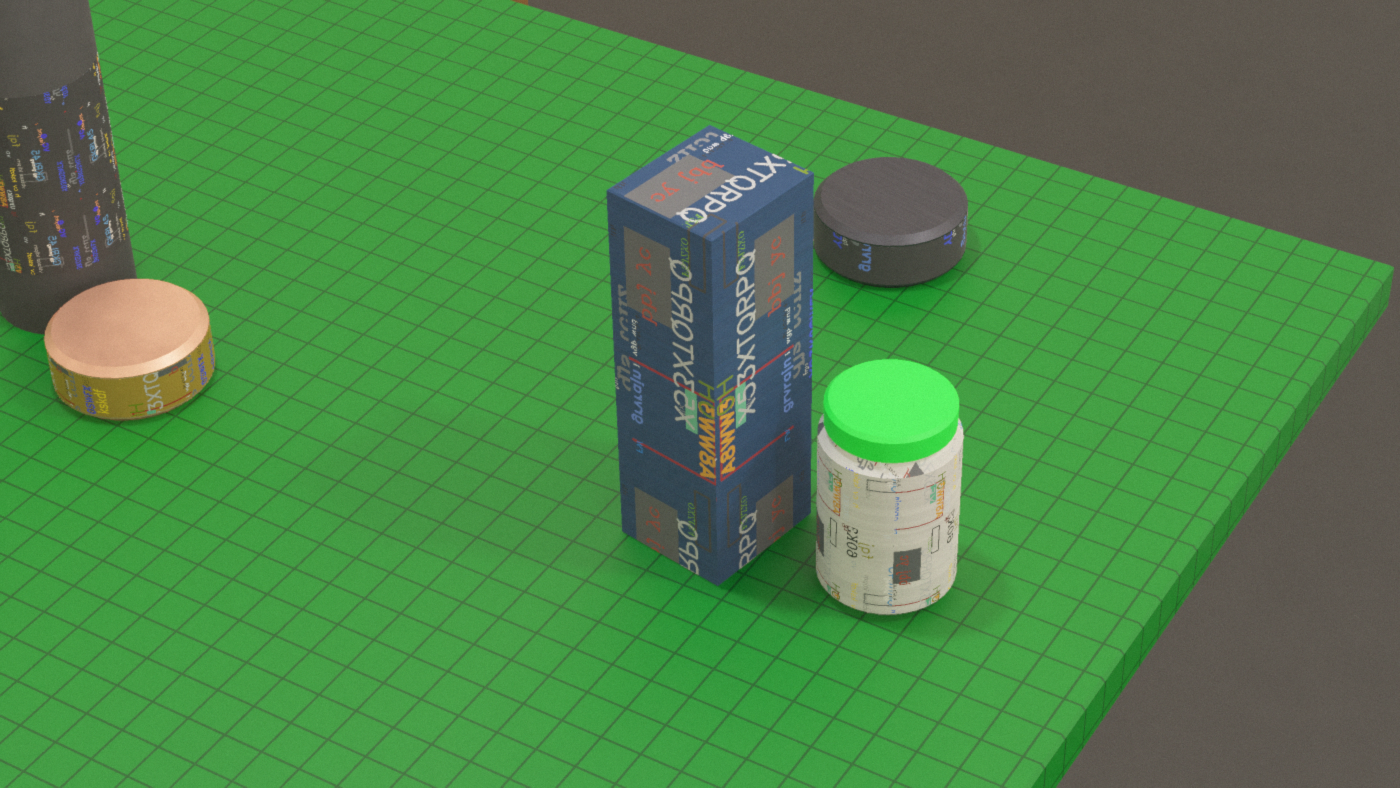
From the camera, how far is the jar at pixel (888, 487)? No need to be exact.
Its depth is about 1.3 m.
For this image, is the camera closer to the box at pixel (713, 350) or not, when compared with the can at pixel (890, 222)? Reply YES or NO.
YES
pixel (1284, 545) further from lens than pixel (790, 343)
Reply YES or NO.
YES
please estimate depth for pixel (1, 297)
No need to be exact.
Its depth is about 1.5 m.
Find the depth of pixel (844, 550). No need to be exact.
Roughly 1.3 m from the viewpoint.
